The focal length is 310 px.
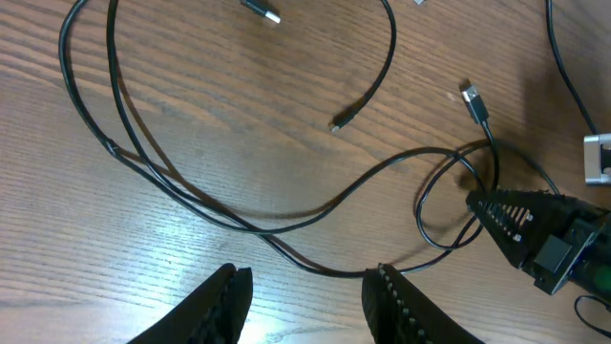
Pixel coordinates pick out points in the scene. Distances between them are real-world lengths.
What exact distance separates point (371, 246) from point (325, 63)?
0.629 ft

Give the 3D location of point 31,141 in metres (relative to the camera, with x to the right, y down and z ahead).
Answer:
(-0.222, -0.025, 0.246)

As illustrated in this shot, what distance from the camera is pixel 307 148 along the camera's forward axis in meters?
0.297

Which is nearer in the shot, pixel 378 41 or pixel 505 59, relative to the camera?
pixel 378 41

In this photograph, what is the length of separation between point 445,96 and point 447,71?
0.026 m

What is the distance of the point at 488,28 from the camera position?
31.7cm

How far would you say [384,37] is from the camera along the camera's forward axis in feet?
0.968

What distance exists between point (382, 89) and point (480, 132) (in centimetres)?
12.6

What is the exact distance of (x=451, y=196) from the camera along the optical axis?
1.123 ft

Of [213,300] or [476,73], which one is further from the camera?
[476,73]

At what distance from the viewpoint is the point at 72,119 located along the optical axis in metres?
0.250

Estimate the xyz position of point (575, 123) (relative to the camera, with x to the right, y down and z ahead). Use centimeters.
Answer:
(31.6, -5.8, 36.3)

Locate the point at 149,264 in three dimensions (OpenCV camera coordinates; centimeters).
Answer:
(-14.6, 8.4, 28.3)

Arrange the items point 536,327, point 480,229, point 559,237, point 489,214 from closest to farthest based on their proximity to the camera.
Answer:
1. point 559,237
2. point 489,214
3. point 480,229
4. point 536,327

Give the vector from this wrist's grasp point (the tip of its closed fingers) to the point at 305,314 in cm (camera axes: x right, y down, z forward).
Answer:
(-0.2, 11.7, 23.3)

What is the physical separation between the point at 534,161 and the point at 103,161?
446 millimetres

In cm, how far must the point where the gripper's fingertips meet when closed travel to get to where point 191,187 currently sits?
21.3

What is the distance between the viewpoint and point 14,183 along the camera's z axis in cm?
24.9

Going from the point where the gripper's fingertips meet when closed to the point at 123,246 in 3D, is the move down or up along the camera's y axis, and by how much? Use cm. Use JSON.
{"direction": "down", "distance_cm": 3.2}

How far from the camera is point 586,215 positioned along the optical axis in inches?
9.86

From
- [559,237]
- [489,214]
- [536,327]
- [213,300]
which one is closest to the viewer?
[213,300]

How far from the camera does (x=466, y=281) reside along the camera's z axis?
1.207ft

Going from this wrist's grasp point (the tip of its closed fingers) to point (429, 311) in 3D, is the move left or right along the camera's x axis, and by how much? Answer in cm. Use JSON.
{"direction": "right", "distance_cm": 2.7}

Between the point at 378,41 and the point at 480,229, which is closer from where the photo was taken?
the point at 378,41

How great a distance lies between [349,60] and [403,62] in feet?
0.182

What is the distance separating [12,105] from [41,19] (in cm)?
7.0

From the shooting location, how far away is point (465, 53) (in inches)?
12.46
